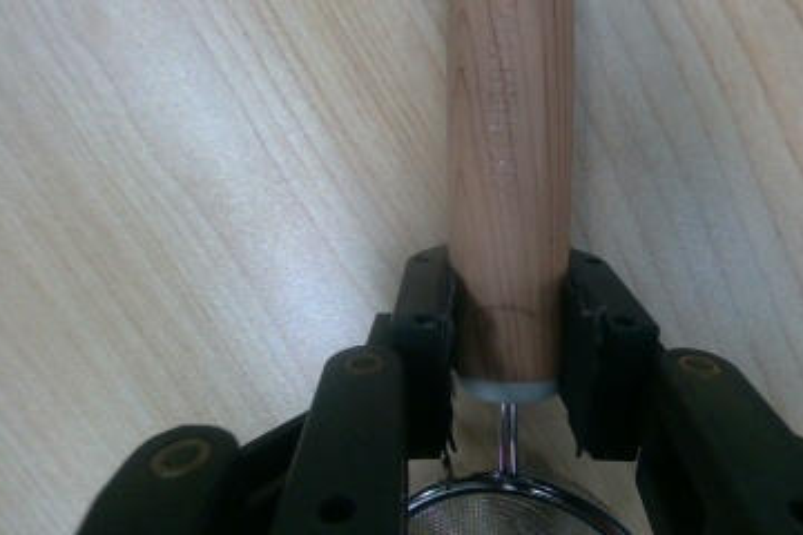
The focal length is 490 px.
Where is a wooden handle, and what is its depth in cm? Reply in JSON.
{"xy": [509, 168], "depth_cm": 8.3}
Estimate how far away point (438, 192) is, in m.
0.112
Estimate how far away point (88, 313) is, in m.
0.111
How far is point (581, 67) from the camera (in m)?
0.109
